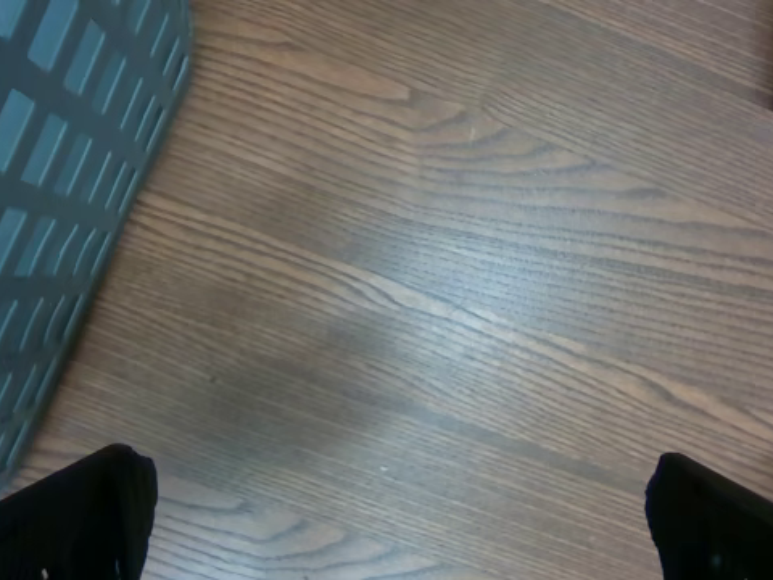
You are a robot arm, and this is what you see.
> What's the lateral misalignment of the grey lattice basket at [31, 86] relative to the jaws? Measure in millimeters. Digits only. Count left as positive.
+117
